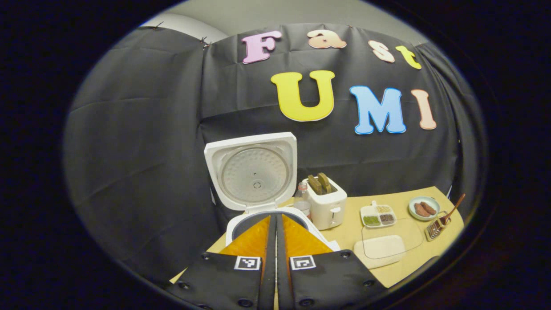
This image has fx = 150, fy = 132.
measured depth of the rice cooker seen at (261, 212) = 436 millimeters
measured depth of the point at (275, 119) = 773 millimeters
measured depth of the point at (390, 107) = 566 millimeters
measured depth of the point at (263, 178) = 431 millimeters
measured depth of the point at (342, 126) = 685 millimeters
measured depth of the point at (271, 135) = 395 millimeters
